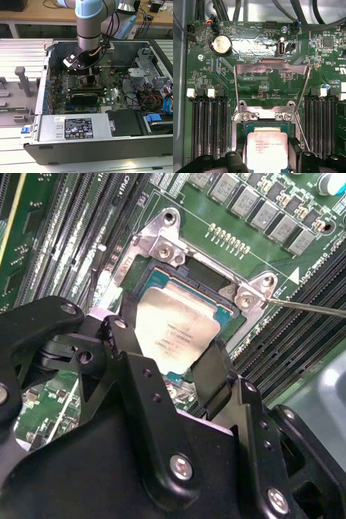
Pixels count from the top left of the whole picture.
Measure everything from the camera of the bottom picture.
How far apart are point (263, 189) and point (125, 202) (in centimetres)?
5.9

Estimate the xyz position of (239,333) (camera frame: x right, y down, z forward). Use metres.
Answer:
(0.035, -0.007, 0.157)

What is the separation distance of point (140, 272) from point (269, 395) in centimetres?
10.9

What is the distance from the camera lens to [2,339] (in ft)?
0.24

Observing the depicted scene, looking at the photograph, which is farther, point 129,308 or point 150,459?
point 129,308

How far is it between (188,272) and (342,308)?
0.262 ft

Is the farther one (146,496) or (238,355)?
(238,355)

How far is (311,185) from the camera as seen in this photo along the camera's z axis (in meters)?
0.12

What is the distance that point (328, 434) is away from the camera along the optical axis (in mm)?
153

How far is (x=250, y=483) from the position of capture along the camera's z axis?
0.07 meters

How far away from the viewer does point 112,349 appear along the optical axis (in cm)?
9.8

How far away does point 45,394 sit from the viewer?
0.604 ft

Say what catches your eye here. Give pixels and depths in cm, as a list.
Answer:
- motherboard socket [160,243]: 12.8 cm
- cpu [176,325]: 14.3 cm

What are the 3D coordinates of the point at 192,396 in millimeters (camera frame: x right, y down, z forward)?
(12, 31, 181)

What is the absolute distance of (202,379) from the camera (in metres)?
0.14

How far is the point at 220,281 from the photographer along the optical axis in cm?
14.1

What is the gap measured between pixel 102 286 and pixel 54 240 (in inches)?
1.20

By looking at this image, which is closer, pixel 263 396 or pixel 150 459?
pixel 150 459
